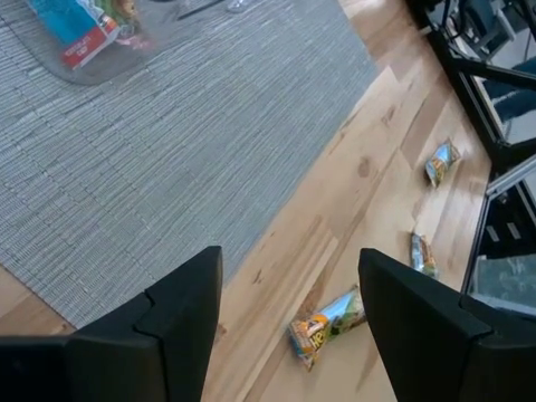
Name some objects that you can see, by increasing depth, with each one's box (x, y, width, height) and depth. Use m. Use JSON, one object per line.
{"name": "blue snack package", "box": [29, 0, 92, 69], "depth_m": 0.228}
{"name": "small snack packet", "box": [289, 286, 77, 85], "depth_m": 0.299}
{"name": "small snack packet", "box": [411, 232, 26, 46], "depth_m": 0.445}
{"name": "small snack packet", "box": [425, 140, 35, 48], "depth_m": 0.539}

